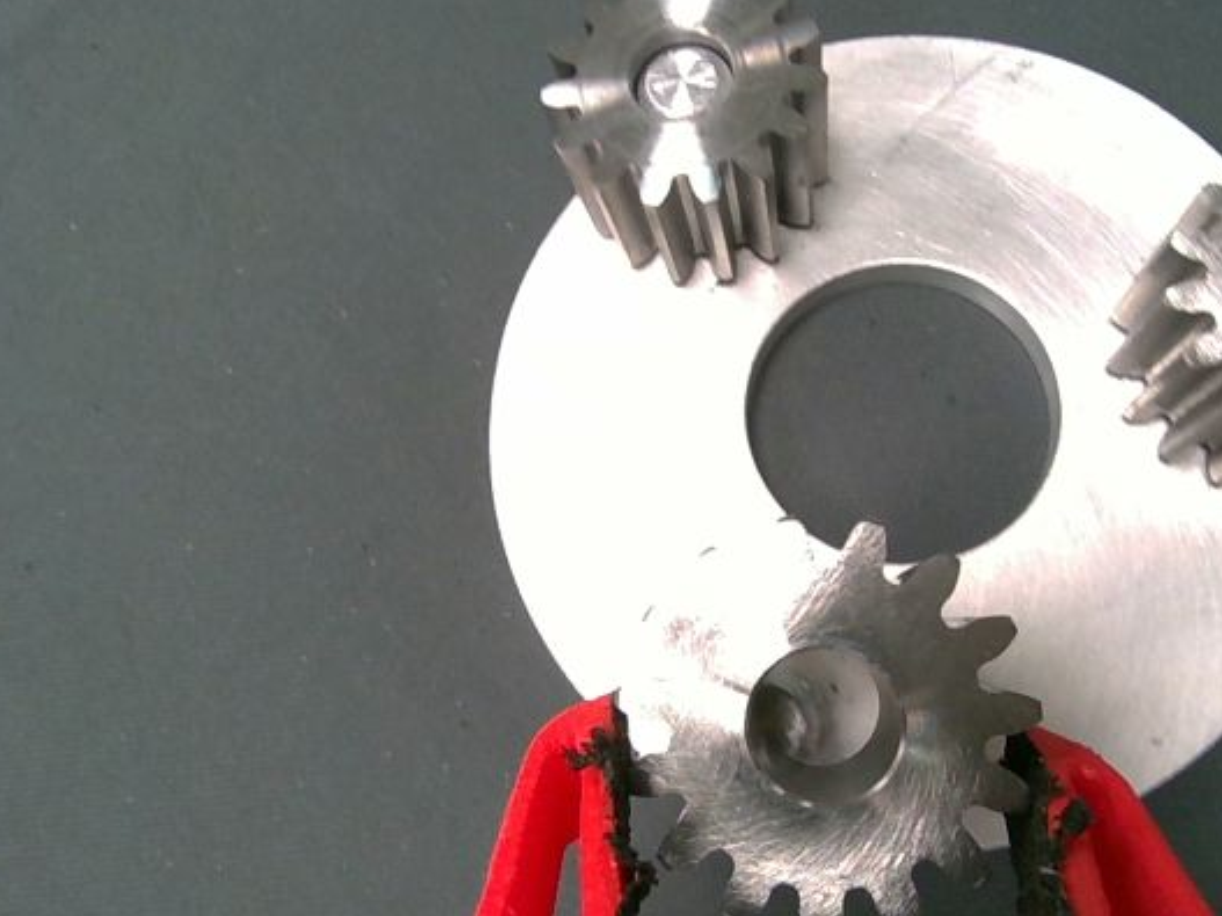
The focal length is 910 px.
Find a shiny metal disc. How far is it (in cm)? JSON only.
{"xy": [1009, 179], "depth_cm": 14.6}
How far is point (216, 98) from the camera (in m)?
0.17
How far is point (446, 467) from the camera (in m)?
0.15
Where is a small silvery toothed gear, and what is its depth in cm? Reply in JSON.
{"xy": [685, 103], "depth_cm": 12.4}
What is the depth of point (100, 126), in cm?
17.4
